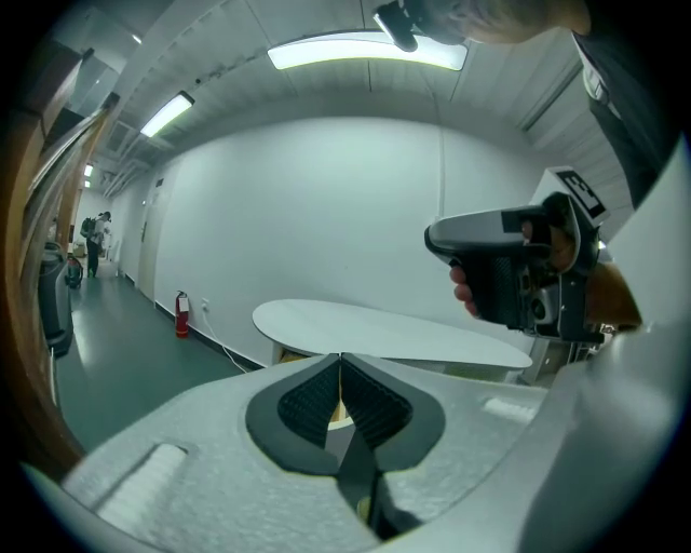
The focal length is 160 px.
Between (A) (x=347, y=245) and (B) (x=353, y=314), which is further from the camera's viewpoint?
(A) (x=347, y=245)

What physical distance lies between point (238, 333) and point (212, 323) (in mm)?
353

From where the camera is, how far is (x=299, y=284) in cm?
108.4

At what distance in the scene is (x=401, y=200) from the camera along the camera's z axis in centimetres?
95.7

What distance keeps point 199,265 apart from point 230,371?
3.401 feet

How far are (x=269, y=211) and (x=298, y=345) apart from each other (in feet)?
3.563

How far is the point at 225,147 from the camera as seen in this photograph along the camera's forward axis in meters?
1.238

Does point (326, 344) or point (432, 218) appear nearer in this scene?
point (326, 344)

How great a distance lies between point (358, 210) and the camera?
1005 millimetres

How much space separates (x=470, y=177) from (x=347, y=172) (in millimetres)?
873

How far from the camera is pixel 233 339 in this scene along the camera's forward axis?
3.942 feet

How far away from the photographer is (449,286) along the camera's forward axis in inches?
36.13

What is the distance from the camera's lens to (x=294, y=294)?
109.3 cm

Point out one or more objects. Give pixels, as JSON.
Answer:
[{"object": "red fire extinguisher", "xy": [180, 313]}]

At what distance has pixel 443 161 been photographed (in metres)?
0.898

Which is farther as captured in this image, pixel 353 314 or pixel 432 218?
pixel 432 218

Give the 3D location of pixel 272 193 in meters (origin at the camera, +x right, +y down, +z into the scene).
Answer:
(-0.557, -0.628, 1.124)

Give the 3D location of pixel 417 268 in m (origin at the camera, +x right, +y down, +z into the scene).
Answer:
(0.447, -0.039, 0.950)
